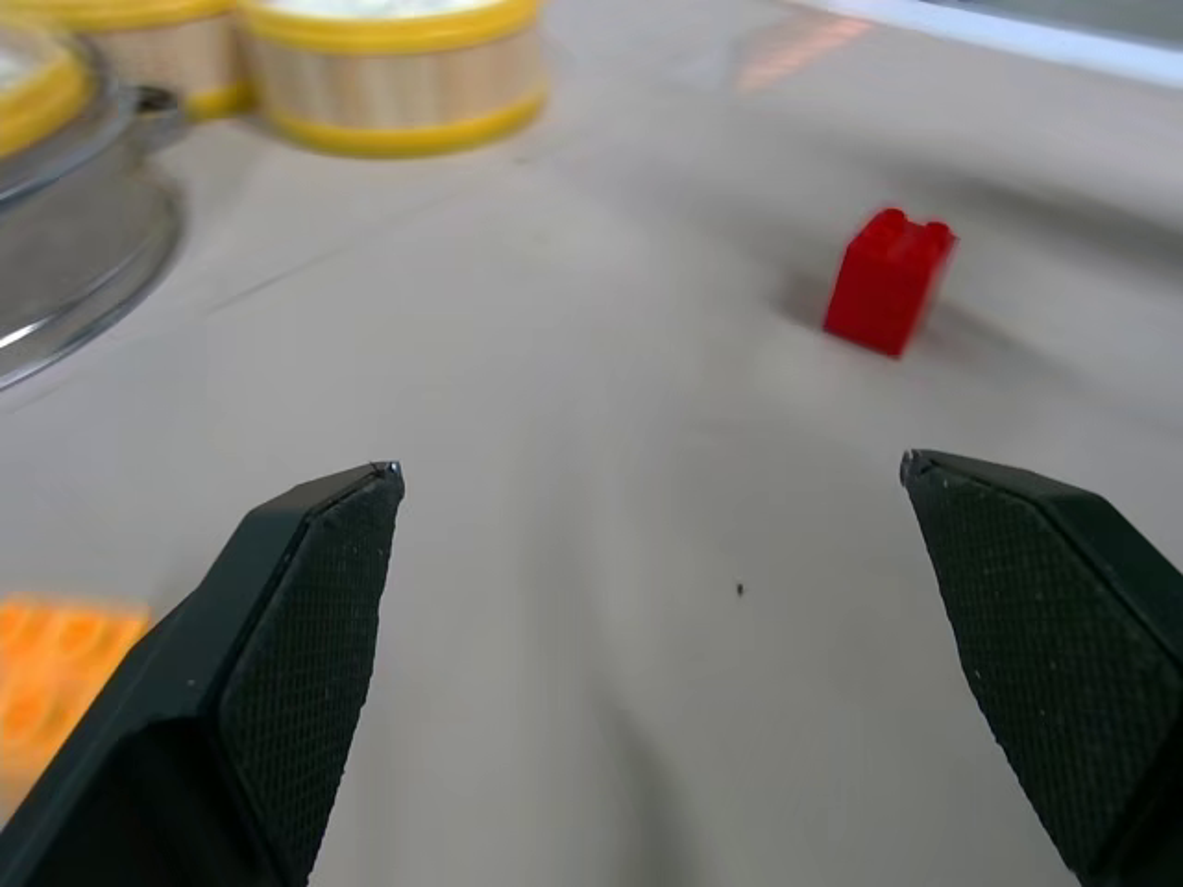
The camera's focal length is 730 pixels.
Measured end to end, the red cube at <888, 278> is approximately 4.8 centimeters.
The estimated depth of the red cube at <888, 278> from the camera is 25.4 centimeters.
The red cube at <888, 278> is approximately 3.3 centimeters in width.
